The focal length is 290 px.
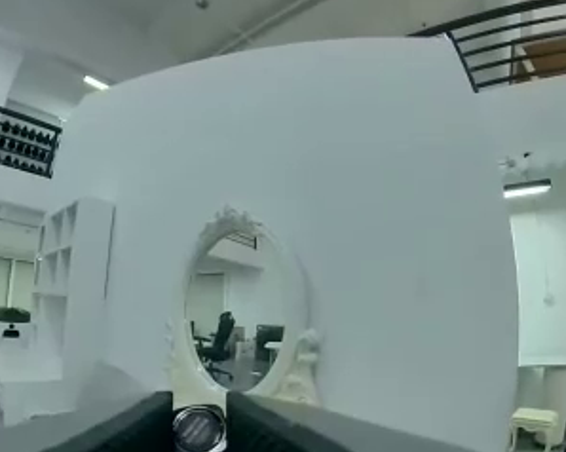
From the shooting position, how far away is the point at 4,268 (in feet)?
11.042

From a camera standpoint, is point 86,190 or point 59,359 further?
point 86,190

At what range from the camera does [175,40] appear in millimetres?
4622

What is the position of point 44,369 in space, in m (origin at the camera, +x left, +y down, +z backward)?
(1.434, 0.893, -1.231)

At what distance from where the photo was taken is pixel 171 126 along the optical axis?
1525mm

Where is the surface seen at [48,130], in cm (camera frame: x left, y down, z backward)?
(338.5, -157.2, -328.6)

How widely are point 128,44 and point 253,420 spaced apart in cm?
592.4

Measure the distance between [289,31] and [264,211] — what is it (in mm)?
4945

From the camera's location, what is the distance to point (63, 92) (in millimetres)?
3882

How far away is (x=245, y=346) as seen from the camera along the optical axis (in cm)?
93.8

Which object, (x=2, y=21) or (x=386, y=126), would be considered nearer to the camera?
(x=386, y=126)

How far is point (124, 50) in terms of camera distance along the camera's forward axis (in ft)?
13.582

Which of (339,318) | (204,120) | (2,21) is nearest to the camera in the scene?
(339,318)

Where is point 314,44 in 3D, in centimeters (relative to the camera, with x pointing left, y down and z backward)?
(-15.7, -73.7, -111.8)

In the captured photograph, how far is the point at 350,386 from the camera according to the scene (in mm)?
747

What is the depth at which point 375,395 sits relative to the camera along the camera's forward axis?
2.329ft

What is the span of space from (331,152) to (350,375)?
26.81 inches

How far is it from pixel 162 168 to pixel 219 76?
22.59 inches

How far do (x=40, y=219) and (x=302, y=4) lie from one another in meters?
5.278

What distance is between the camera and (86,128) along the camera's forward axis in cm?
245.5

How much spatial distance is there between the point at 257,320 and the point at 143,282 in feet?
2.390

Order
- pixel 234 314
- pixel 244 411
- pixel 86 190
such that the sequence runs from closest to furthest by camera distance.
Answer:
pixel 244 411 < pixel 234 314 < pixel 86 190

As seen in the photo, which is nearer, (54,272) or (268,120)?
(268,120)
